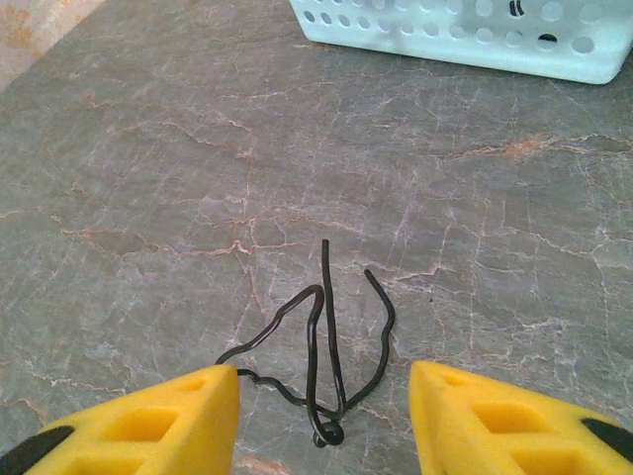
Which is farther away in this picture, the point at column 553, row 379 or the point at column 551, row 91?
Answer: point at column 551, row 91
Tell me how far into the scene the point at column 174, row 110 sits, measured from the camera. Give it in mm. No need to be exact. Number only.
Answer: 299
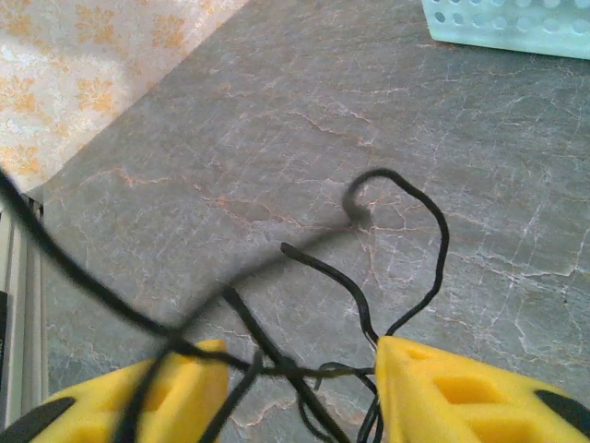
Which is farther away in this picture, the point at column 220, row 29 or the point at column 302, row 251?
Answer: point at column 220, row 29
Tell me how far into the scene the point at column 395, row 421 sits, measured from the camera. Give it in mm. No need to be exact. Number only.
Answer: 79
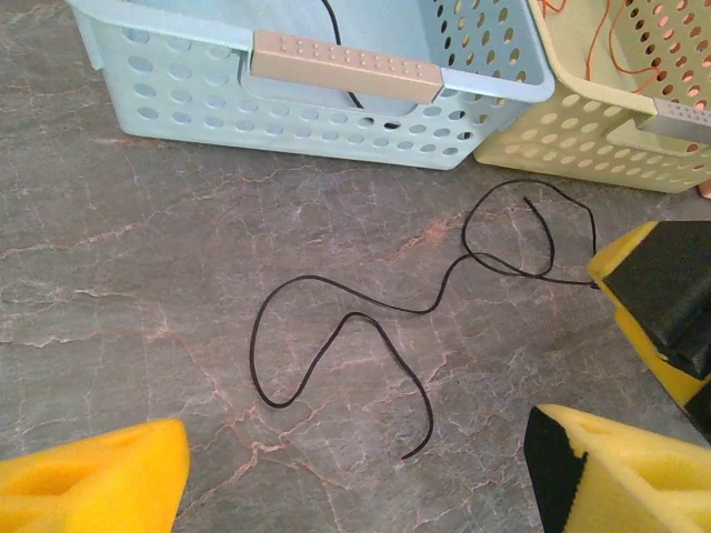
Which is farther away in this picture, the point at column 417, row 176 or the point at column 18, row 295?
Answer: point at column 417, row 176
Tell me how far into the scene the point at column 323, row 104 sits, measured from the camera. Give it in mm. No need to be exact. Number only.
Answer: 204
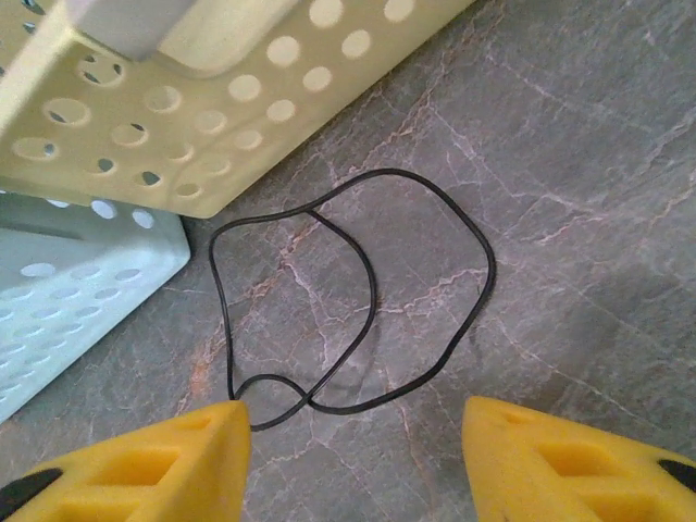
Which is farther away in this picture, the point at column 356, row 362 or the point at column 121, row 411?
Answer: point at column 121, row 411
Tell me how far into the scene the point at column 510, row 171 sits, measured from the camera. Give it in mm. No need to be exact. Number only.
Answer: 116
